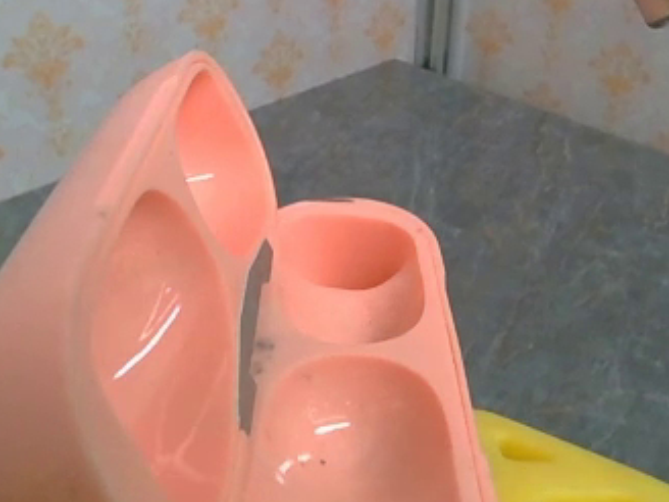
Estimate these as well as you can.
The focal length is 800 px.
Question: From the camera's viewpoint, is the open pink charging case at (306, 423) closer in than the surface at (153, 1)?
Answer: yes

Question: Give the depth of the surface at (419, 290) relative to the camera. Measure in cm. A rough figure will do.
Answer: 8 centimeters

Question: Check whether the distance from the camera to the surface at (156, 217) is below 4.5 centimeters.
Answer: no

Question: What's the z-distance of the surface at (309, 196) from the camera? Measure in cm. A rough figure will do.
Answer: 57 centimeters

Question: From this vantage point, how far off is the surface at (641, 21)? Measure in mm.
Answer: 681 millimeters

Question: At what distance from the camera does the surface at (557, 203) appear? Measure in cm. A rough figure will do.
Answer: 58 centimeters

